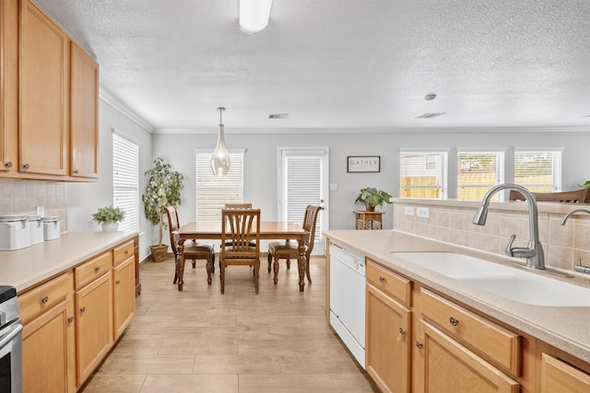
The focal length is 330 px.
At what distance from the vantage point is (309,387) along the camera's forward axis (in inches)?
79.4

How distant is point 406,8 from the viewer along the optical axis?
2.04m

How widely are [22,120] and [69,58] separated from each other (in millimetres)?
726

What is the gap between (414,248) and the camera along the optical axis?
6.56ft

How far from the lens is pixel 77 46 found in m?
2.36

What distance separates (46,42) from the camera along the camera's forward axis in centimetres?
199

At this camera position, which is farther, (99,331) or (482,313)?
(99,331)

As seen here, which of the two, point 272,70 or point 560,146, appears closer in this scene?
point 272,70

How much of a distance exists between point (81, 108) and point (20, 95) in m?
0.70

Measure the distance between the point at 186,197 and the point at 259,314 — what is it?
3.46 meters

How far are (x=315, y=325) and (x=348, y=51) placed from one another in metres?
2.35

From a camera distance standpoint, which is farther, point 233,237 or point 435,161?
point 435,161

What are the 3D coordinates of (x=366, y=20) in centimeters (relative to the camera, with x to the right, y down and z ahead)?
(47, -117, 219)

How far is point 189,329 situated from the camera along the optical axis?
2836mm

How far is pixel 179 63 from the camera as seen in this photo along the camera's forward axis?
290 centimetres

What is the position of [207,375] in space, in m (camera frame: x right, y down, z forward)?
(-0.56, 1.16, 2.14)

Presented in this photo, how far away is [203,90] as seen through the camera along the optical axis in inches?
145

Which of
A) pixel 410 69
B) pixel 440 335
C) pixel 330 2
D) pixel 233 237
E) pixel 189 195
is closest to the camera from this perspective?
pixel 440 335

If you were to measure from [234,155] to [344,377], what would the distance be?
15.0 ft

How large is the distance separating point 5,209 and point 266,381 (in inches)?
78.7

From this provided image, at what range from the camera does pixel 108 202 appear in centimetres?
402

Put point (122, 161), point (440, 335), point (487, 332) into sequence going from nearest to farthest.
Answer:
point (487, 332) < point (440, 335) < point (122, 161)

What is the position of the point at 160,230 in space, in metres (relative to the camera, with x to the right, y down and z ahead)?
(-2.19, 0.56, 5.39)
